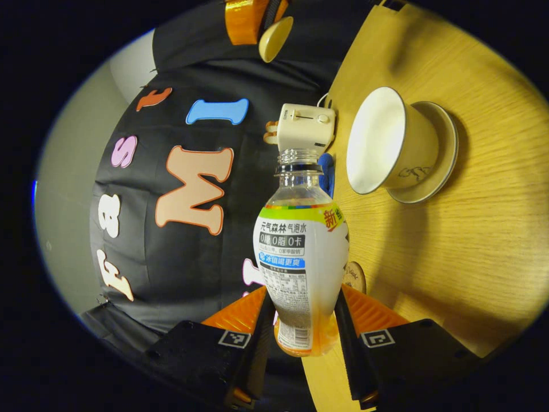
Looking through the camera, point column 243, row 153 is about 0.680 m away.
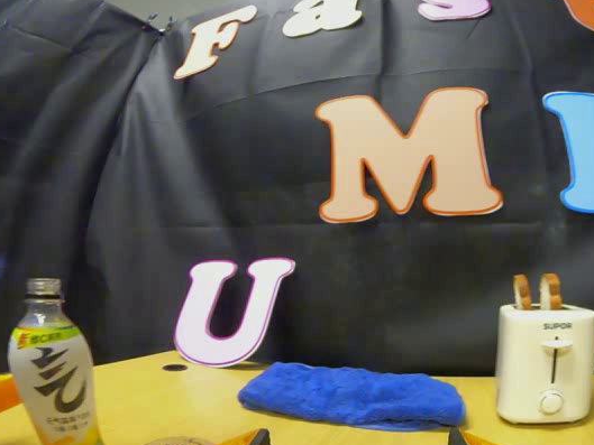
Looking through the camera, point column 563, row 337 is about 0.317 m away.
